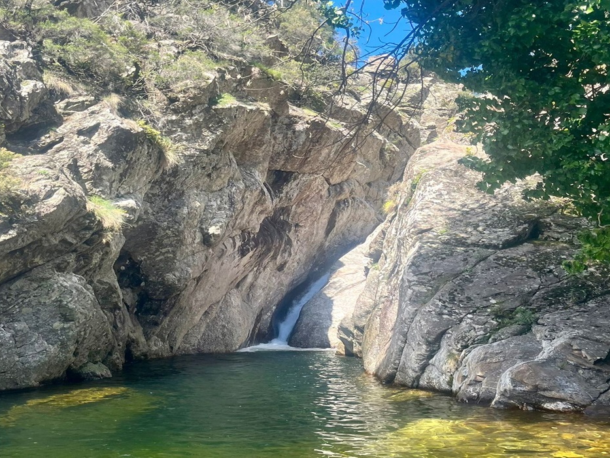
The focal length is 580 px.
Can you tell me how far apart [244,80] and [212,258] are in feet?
27.9

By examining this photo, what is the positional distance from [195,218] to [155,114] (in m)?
4.66

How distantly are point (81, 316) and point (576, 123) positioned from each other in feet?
47.2

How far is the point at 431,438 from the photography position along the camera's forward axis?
9598 millimetres

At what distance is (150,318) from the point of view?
83.7 feet

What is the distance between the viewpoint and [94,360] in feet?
62.4

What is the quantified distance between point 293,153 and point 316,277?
17424 mm

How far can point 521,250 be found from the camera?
53.6 feet

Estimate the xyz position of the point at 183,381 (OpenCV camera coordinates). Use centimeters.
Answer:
(-378, 474, 1790)

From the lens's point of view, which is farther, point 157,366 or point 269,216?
point 269,216

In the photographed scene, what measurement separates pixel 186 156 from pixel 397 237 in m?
9.27

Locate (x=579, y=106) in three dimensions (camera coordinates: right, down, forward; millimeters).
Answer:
(5062, -2249, 10767)

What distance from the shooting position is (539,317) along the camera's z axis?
1406 centimetres

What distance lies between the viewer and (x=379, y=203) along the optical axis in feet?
146

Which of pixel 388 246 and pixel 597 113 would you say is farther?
pixel 388 246

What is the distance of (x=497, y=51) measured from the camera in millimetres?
11398

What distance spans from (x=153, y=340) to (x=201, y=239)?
4970mm

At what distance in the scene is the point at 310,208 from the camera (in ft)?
119

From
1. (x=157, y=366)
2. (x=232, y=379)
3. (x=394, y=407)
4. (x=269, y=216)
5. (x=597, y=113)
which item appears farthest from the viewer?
(x=269, y=216)

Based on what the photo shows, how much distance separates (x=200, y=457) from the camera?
863cm

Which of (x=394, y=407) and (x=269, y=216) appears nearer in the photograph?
(x=394, y=407)

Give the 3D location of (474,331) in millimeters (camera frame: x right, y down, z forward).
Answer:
(4227, 2556, 14532)

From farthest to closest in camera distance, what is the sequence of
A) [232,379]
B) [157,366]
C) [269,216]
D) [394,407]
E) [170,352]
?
[269,216] > [170,352] > [157,366] > [232,379] > [394,407]
